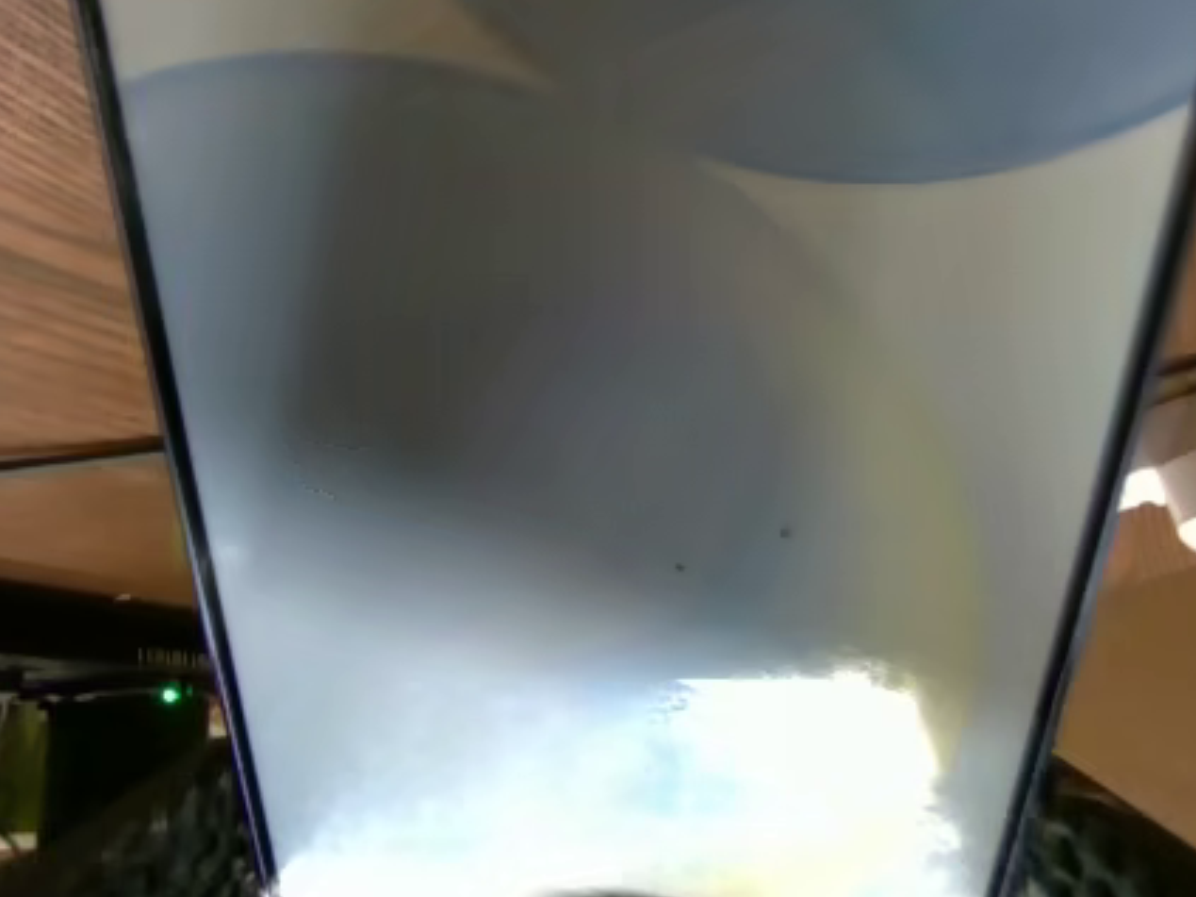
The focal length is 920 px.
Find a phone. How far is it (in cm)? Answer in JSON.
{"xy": [654, 253], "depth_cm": 6.4}
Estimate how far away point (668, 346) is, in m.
0.07
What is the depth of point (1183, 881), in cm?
6.7
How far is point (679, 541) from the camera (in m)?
0.07
